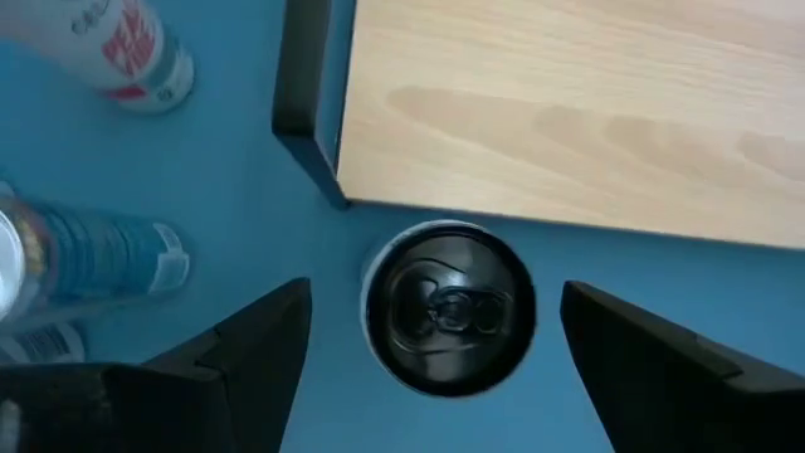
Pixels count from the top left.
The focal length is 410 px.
How far across, left or right, is the can seen at (105, 37) from the jaws? Round it. Should be 0.15 meters to the left.
vertical distance from gripper axis to the can seen at (105, 37) (end-effector frame)? Round it. A correction of 0.07 meters up.
How far forward along the gripper's axis does the can seen at (105, 37) sit relative to the gripper's fingertips? Round it. It's 0.10 meters.
